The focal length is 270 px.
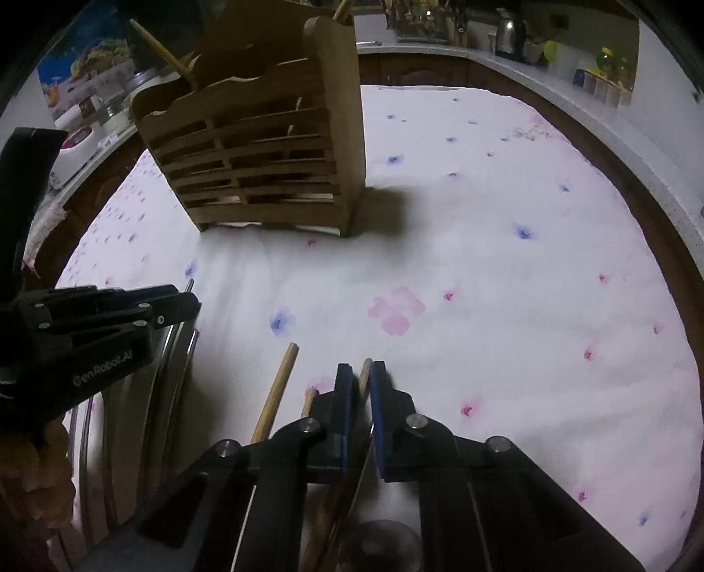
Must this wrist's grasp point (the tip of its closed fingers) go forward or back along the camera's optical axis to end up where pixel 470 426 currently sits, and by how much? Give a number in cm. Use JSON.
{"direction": "back", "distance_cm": 2.3}

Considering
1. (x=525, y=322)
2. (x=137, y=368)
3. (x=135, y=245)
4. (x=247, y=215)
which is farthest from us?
(x=135, y=245)

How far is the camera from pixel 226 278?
170 mm

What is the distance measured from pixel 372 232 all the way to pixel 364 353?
84 millimetres

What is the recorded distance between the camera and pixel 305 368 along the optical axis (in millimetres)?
131

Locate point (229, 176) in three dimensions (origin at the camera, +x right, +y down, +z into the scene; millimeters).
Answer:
(-84, -82, 150)

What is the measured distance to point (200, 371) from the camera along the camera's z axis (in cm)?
13.5

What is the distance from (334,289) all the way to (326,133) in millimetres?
86

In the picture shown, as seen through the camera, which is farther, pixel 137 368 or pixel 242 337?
pixel 242 337

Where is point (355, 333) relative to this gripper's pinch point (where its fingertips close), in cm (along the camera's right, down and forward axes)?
(-0.2, -2.0, 0.9)

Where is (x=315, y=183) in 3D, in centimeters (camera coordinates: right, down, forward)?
(-2.4, -6.9, 14.8)

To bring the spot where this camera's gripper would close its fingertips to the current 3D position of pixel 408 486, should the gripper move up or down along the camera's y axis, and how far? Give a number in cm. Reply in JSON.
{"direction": "down", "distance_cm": 4.5}

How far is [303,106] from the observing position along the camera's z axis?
10.5 centimetres

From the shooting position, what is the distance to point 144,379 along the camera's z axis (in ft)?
0.438

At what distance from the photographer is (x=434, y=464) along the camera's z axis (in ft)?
0.204

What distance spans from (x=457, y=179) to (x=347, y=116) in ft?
0.372

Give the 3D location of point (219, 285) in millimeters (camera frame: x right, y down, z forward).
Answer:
(-93, -11, 167)

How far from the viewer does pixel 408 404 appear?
0.310ft

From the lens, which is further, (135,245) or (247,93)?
(135,245)

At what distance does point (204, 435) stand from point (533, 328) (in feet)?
0.616

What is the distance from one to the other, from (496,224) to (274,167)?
15.2cm

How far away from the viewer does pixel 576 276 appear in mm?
138

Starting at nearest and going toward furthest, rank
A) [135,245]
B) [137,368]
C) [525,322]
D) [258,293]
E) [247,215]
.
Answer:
1. [137,368]
2. [525,322]
3. [258,293]
4. [247,215]
5. [135,245]

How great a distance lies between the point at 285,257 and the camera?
0.172 meters

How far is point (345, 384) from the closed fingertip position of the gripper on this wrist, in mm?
23

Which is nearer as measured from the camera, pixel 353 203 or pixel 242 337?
pixel 242 337

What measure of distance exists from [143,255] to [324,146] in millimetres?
210
